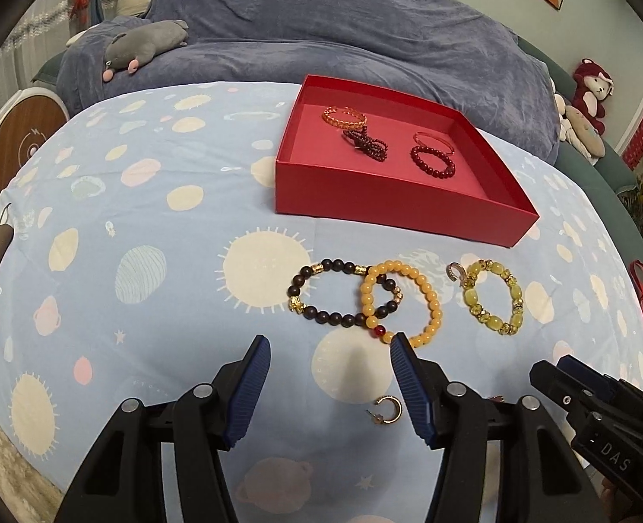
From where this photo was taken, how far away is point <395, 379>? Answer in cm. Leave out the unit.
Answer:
14.5
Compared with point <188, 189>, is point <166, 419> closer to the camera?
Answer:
Yes
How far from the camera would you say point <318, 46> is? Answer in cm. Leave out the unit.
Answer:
78.7
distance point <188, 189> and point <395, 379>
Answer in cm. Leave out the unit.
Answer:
22.4
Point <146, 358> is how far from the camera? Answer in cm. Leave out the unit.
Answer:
12.9
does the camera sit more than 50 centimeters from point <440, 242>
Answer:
No
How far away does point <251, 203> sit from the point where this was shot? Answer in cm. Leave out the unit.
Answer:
21.1
